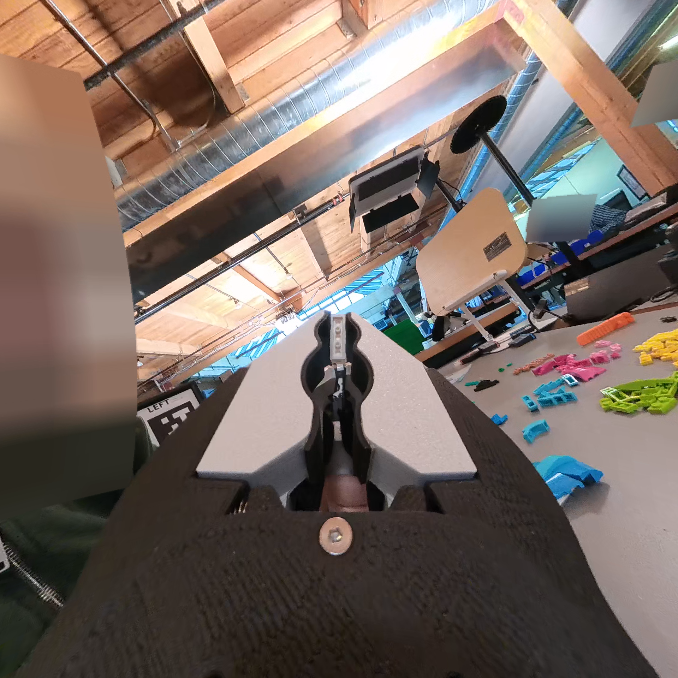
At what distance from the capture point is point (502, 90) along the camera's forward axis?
3583 mm

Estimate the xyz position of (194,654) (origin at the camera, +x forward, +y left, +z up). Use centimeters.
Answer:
(3.8, 1.9, -4.2)

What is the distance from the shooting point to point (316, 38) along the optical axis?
242.6 centimetres

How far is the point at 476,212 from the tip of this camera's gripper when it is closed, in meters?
0.77

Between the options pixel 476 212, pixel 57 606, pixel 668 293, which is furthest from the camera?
pixel 476 212

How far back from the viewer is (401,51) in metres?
2.08

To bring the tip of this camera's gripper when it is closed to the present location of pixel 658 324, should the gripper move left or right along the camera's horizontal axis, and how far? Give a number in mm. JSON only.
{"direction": "right", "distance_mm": 376}

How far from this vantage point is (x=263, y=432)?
74 mm

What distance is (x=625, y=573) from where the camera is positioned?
116 millimetres

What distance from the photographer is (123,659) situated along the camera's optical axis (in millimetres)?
38

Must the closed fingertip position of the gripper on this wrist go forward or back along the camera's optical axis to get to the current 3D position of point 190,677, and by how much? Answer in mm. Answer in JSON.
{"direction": "back", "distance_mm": 117}

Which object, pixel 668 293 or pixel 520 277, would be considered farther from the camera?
pixel 520 277

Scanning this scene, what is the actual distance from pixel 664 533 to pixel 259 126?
2.59 m

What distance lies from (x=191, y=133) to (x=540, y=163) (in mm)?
5307

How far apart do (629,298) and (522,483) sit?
68.3 centimetres

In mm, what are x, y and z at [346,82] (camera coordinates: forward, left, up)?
(2045, -57, 1842)

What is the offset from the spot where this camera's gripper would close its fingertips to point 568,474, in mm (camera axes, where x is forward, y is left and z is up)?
(13, -135, -93)

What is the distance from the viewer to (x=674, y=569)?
10.9 cm

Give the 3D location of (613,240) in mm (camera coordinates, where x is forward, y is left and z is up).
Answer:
(1706, -1645, 592)

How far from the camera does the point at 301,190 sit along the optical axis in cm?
264.7

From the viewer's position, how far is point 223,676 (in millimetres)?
37

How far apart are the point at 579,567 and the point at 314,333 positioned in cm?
9.3

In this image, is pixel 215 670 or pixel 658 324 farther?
pixel 658 324

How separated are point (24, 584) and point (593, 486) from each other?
1.279 ft

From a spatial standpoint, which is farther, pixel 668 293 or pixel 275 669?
pixel 668 293

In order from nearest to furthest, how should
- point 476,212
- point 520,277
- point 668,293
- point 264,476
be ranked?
point 264,476 < point 668,293 < point 476,212 < point 520,277

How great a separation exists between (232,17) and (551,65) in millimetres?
2517
